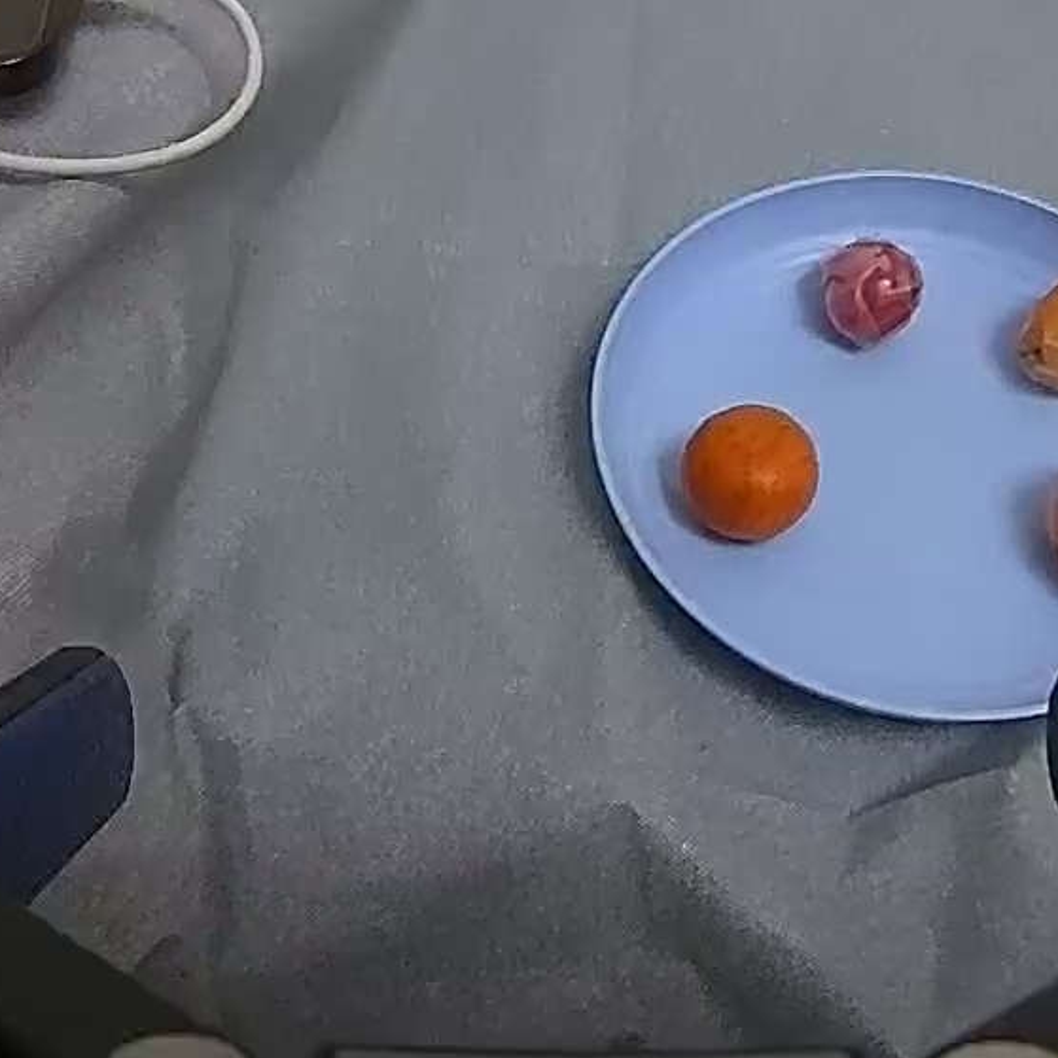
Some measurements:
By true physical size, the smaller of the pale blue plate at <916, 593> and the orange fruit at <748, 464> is the orange fruit.
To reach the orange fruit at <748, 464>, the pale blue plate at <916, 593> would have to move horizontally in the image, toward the left.
